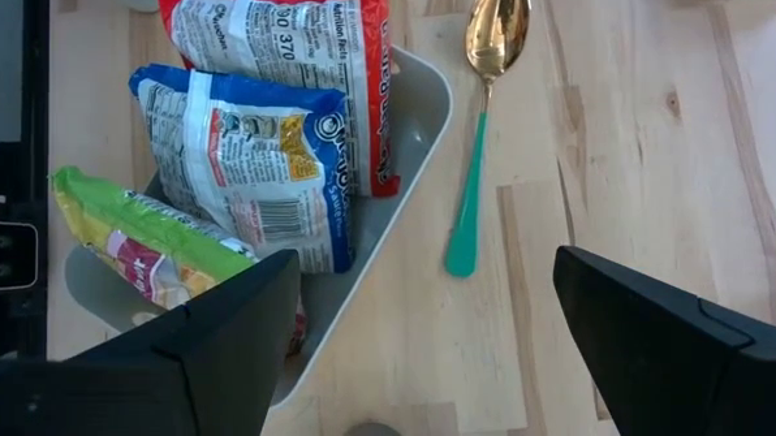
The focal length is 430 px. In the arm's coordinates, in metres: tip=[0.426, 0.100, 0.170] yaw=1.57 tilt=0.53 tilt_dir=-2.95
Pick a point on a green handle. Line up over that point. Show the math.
Green handle: at (461, 253)
Going straight down, the gripper lands at: (443, 270)
Offset right in the image ≈ 0.012 m
Offset up in the image ≈ 0.011 m
Image right, in the arm's axes = (cos(yaw), sin(yaw)) = (cos(1.57), sin(1.57)) = (0.001, 1.000)
Image up, in the arm's axes = (-sin(yaw), cos(yaw)) = (-1.000, 0.001)
Move = offset right × image right + offset up × image up = 0.012 × (0.001, 1.000) + 0.011 × (-1.000, 0.001) = (-0.011, 0.012) m
Target = tip + move = (0.426, 0.100) + (-0.011, 0.012) = (0.415, 0.112) m
Length of the move = √((-0.011)² + 0.012²) = 0.016 m
Lined up already (within 0.02 m)? 0.016 < 0.02, so yes
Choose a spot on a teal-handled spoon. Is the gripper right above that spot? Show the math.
Teal-handled spoon: at (496, 30)
Going straight down, the gripper lands at: (443, 270)
Offset right in the image ≈ 0.037 m
Offset up in the image ≈ 0.153 m
Image right, in the arm's axes = (cos(yaw), sin(yaw)) = (cos(1.57), sin(1.57)) = (0.001, 1.000)
Image up, in the arm's axes = (-sin(yaw), cos(yaw)) = (-1.000, 0.001)
Move = offset right × image right + offset up × image up = 0.037 × (0.001, 1.000) + 0.153 × (-1.000, 0.001) = (-0.153, 0.037) m
Target = tip + move = (0.426, 0.100) + (-0.153, 0.037) = (0.273, 0.137) m
Length of the move = √((-0.153)² + 0.037²) = 0.157 m
Lined up (within 0.02 m)? 0.157 ≥ 0.02, so no
